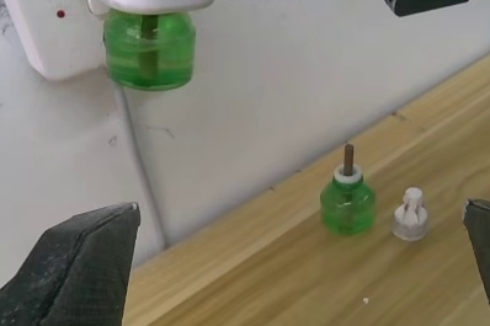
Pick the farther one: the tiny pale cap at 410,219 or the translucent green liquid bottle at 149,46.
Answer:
The tiny pale cap.
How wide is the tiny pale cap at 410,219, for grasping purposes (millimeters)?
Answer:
~26 mm.
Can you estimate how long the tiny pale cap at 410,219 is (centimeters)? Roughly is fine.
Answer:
~4 cm.
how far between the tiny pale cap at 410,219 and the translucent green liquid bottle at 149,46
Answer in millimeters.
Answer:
~240 mm.
